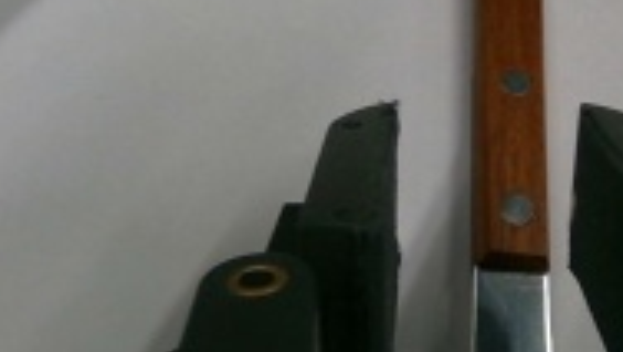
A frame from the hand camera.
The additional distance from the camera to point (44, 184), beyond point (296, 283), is 6.8 cm.
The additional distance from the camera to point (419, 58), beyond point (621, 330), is 7.2 cm.
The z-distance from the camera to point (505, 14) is 14.2 cm.
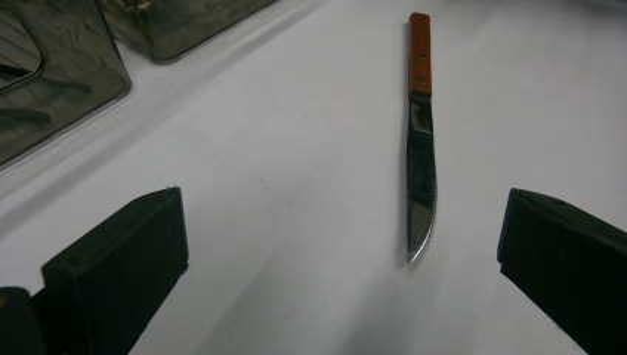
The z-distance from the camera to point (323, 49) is 22.0 cm.
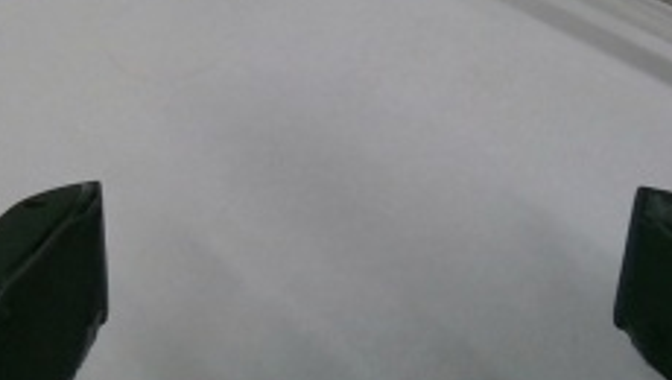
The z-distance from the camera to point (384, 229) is 14.2 cm.
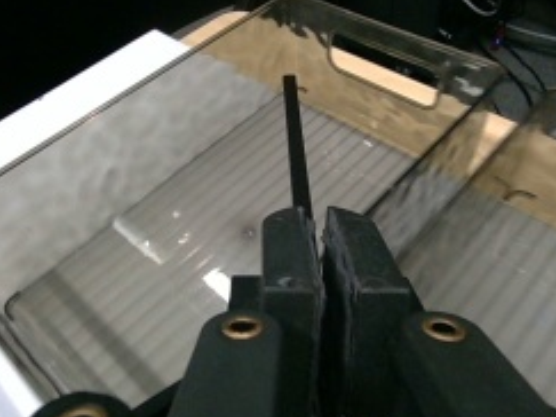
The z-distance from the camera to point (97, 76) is 41.1 cm.
